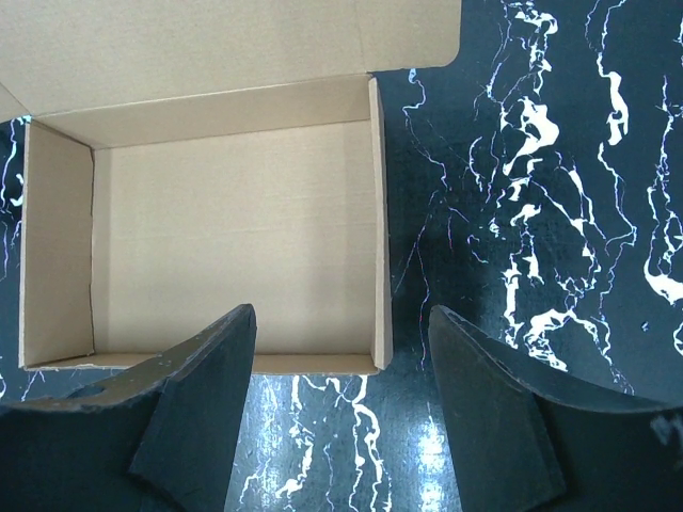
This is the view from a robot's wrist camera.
Query: From this vantage point, how far off is the spot at pixel (639, 270) in meters? Tell me briefly.
Result: Somewhere near 0.281 m.
Query: From this vantage point, how far off is the spot at pixel (34, 120) in meters? Tell me briefly.
Result: Somewhere near 0.305 m.
Query: From this vantage point, how far off is the spot at pixel (161, 464) in meters? Tell me briefly.
Result: Somewhere near 0.074 m.
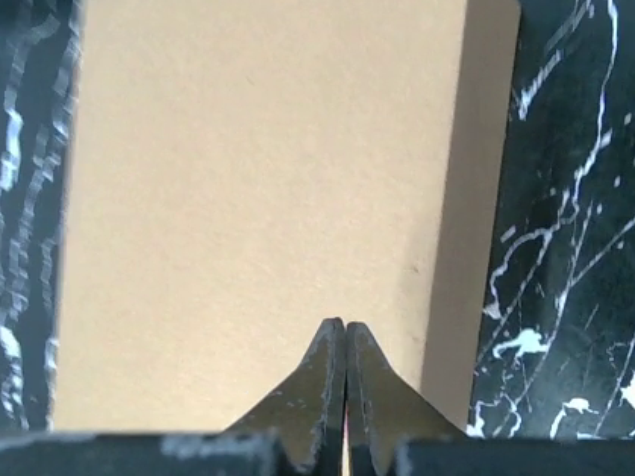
Query: From this vantage point, how far off is the spot at pixel (196, 454) in meters? Tell me briefly.
Result: Somewhere near 0.034 m.
Query: From this vantage point, how far off is the spot at pixel (111, 164) in meters? Tell me briefly.
Result: Somewhere near 0.264 m.
Query: From this vantage point, how far off is the spot at pixel (28, 173) in meters? Tell me briefly.
Result: Somewhere near 0.400 m.
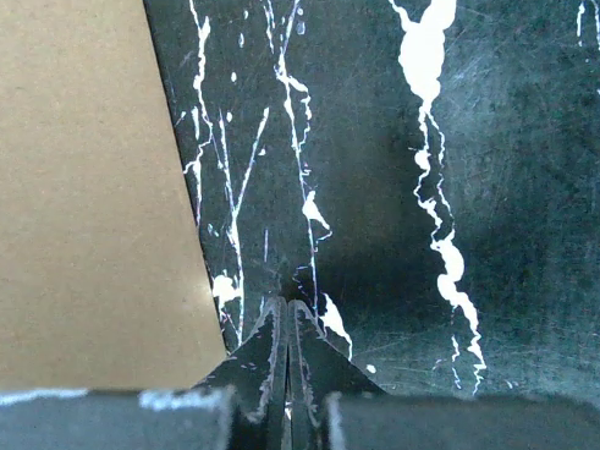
Query: From this vantage point, how far off is the spot at pixel (38, 163) in meters? Tell me briefly.
Result: Somewhere near 0.120 m.
Query: From this vantage point, how far off is the spot at pixel (461, 357) in meters? Tell me briefly.
Result: Somewhere near 0.129 m.
Query: From this vantage point, how far off is the spot at pixel (175, 328) in meters? Tell me briefly.
Result: Somewhere near 0.154 m.
